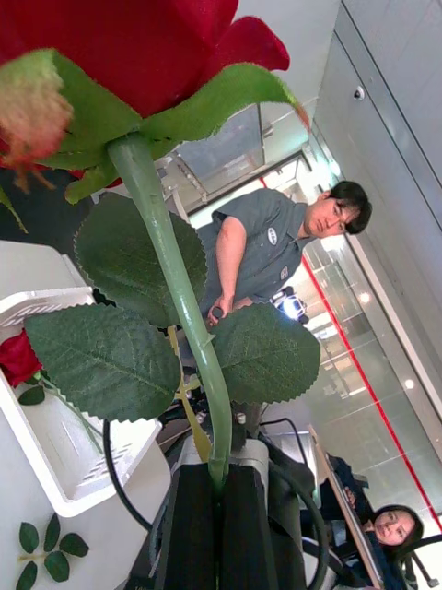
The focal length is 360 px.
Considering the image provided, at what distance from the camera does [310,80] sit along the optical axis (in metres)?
3.79

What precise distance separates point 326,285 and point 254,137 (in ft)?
7.46

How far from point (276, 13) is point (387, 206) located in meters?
2.19

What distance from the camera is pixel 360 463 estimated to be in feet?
15.88

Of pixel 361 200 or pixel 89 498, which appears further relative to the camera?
pixel 361 200

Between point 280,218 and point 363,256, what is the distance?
4089 mm

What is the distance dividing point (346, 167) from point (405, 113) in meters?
1.52

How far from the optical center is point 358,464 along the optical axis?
4.84m

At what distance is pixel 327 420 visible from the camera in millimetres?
5002

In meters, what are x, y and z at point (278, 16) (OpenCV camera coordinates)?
(0.453, -2.126, 2.716)

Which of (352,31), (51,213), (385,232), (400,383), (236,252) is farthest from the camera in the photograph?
(400,383)

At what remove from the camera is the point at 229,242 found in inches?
48.61

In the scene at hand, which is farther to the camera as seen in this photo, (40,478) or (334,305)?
(334,305)

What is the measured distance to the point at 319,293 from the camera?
17.187 feet

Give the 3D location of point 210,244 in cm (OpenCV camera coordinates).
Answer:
(-3.1, -18.4, 132.2)

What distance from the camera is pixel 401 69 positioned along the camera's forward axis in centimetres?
272.2

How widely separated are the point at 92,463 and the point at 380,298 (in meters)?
4.85

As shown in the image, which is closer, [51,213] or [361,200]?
[361,200]

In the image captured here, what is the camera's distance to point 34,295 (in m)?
0.62

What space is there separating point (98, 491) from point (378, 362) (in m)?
5.01

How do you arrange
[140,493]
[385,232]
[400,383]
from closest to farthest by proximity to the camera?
[140,493], [385,232], [400,383]

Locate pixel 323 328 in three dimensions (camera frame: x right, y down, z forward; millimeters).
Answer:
(1497, 478, 5166)

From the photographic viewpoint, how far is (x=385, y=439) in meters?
4.80
